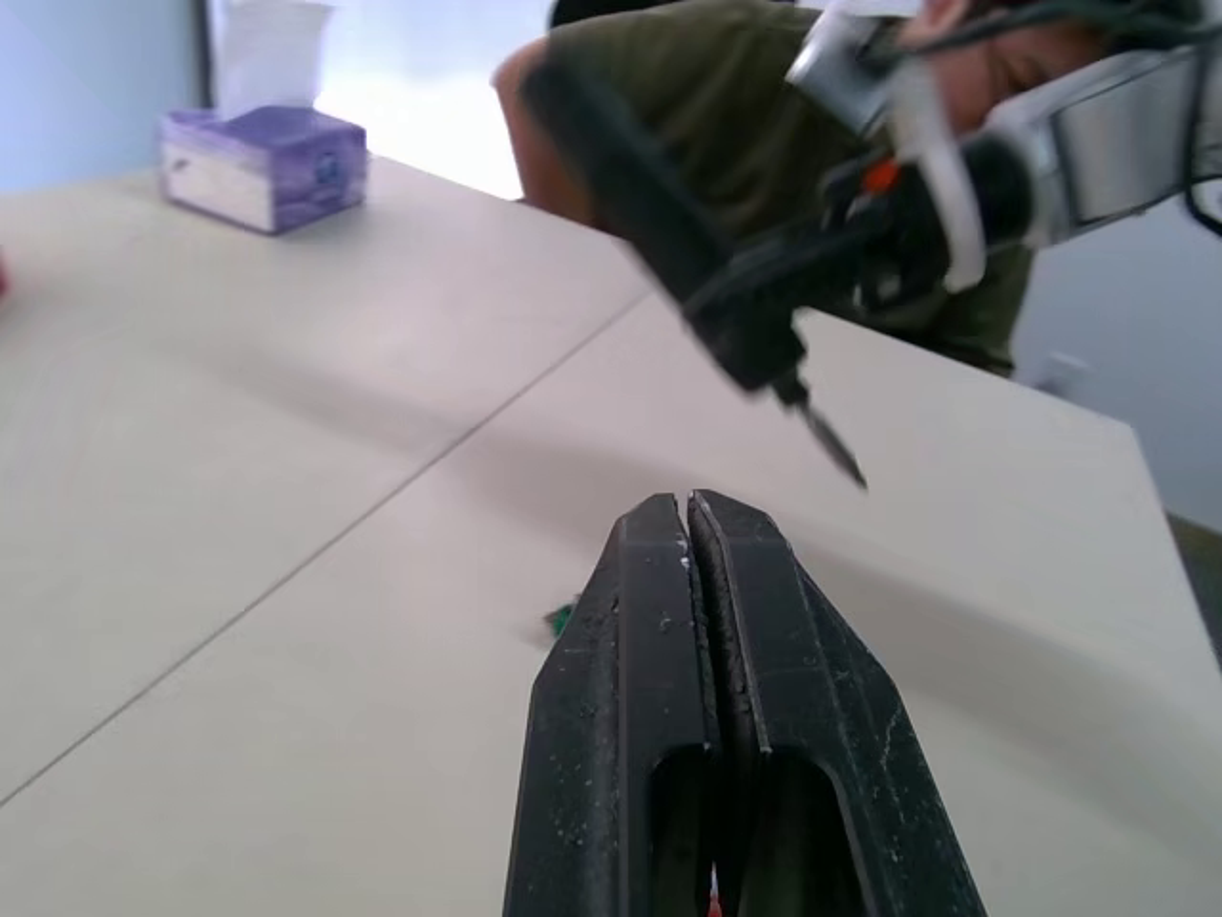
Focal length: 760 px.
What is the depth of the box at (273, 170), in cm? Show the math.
Physical size: about 16.8 cm
Edge pixels: (163, 170), (367, 170)
Size in the image = 367 - 163 = 204 px
Depth = focal length * physical size / size in the image = 760 * 16.8 / 204 = 62.6 cm
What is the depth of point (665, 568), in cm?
7.5
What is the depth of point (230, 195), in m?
0.600
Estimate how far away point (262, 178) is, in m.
0.585
